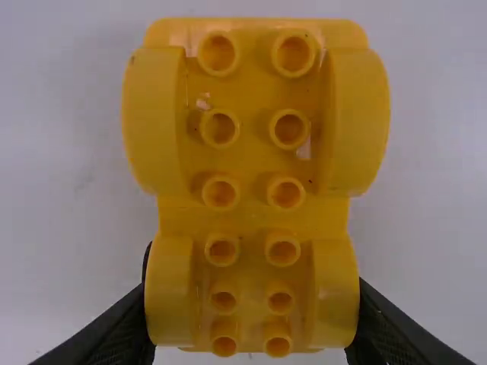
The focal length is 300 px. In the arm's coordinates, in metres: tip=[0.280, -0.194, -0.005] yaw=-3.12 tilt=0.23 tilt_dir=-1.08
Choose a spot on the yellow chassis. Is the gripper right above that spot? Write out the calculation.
Yellow chassis: at (253, 217)
Where the gripper would land: (251, 293)
Offset right in the picture ~ 0.001 m
Offset up in the picture ~ 0.028 m
Picture right, in the arm's axes = (cos(yaw), sin(yaw)) = (cos(-3.12), sin(-3.12)) = (-1.000, -0.022)
Picture up, in the arm's axes = (-sin(yaw), cos(yaw)) = (0.022, -1.000)
Move = offset right * picture right + offset up * picture up = 0.001 * (-1.000, -0.022) + 0.028 * (0.022, -1.000) = (0.000, -0.028) m
Target = tip + move = (0.280, -0.194) + (0.000, -0.028) = (0.280, -0.222) m
Distance to move = sqrt(0.000**2 + (-0.028)**2) = 0.028 m
Lined up (within 0.02 m)? 0.028 >= 0.02, so no
